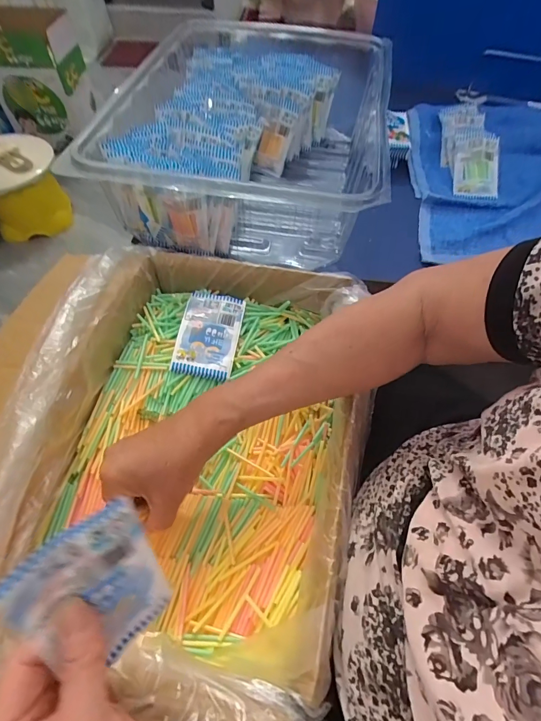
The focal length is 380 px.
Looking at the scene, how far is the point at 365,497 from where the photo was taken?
1.098 ft

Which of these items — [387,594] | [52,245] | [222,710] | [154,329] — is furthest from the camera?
[52,245]

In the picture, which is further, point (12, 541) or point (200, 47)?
point (200, 47)

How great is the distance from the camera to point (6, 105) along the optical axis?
62.91 inches

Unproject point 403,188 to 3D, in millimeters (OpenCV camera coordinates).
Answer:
(216, -281, 623)

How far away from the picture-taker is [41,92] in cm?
156.7

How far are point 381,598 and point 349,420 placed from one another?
0.14 meters

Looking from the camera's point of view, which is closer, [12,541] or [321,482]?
[12,541]

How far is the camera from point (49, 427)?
32.6 centimetres

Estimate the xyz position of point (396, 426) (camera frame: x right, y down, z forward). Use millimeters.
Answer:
(157, 82, 477)

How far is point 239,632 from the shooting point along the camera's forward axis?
0.32 m

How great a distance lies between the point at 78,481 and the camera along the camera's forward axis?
390 millimetres

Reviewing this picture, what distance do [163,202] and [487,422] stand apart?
0.41 meters

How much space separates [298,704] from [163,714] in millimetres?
86

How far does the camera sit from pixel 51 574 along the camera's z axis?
0.19m

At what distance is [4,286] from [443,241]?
1474 millimetres

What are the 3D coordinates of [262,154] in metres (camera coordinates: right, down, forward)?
(-0.013, -0.336, 0.622)

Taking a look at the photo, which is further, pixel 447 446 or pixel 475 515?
pixel 447 446

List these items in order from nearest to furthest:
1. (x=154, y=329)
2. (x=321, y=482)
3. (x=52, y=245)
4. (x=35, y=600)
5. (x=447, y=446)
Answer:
(x=35, y=600)
(x=447, y=446)
(x=321, y=482)
(x=154, y=329)
(x=52, y=245)

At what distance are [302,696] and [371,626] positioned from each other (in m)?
0.06

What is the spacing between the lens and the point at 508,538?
0.22 meters

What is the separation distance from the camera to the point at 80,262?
48.9 centimetres

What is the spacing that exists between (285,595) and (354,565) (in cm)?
7.5
